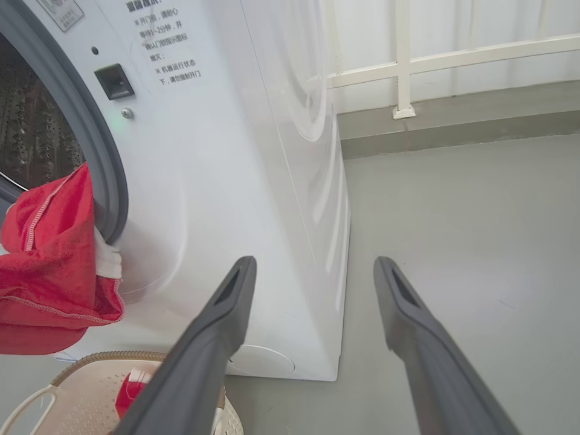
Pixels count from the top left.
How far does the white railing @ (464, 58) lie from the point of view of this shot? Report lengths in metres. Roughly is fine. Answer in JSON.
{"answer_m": 0.95}
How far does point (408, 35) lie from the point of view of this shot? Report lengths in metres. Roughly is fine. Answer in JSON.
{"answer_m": 0.93}
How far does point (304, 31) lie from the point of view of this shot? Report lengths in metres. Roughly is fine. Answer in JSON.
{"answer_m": 0.41}
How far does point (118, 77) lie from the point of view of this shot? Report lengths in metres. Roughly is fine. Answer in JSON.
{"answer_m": 0.22}
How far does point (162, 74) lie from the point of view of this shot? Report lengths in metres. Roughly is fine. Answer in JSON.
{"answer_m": 0.20}
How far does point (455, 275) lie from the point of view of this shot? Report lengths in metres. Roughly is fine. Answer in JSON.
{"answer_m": 0.57}
